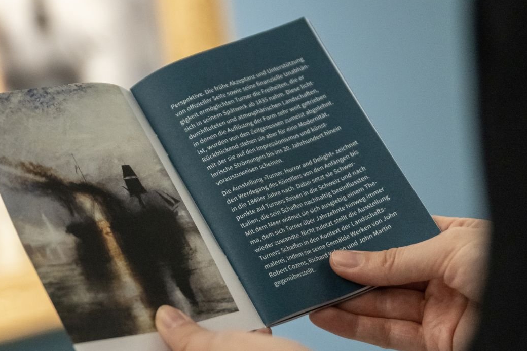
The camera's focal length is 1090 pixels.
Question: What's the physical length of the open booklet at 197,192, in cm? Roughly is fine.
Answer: 21 centimetres

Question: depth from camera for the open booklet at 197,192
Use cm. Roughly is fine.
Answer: 58 centimetres

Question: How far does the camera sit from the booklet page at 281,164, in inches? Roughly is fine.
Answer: 23 inches

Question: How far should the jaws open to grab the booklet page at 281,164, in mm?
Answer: 102 millimetres

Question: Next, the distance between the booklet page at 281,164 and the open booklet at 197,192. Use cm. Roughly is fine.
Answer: 5 centimetres

